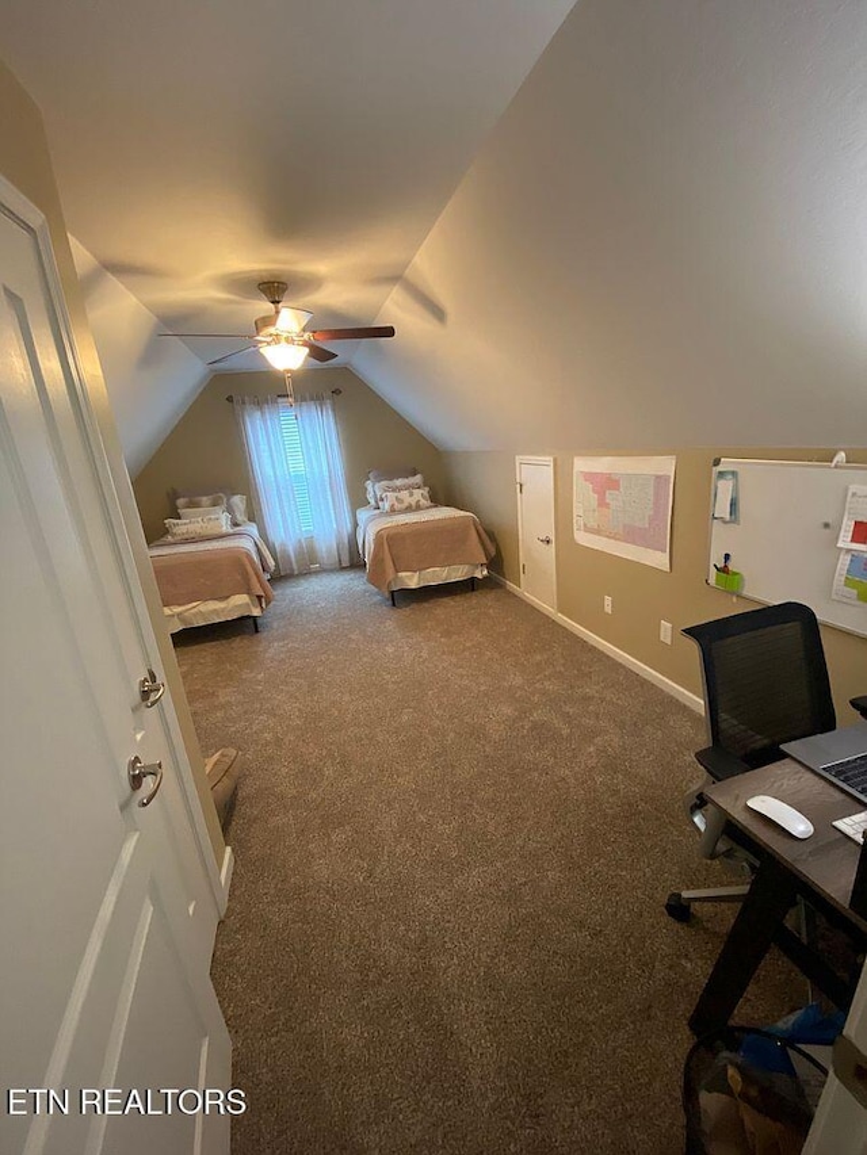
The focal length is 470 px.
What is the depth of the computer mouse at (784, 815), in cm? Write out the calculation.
Edge pixels: (753, 796), (812, 835)
Actual span ~ 14.3 cm
Apparent span = sqrt((812 - 753)**2 + (835 - 796)**2) = 71 px
Depth = focal length * actual span / apparent span = 470 * 14.3 / 71 = 94.7 cm
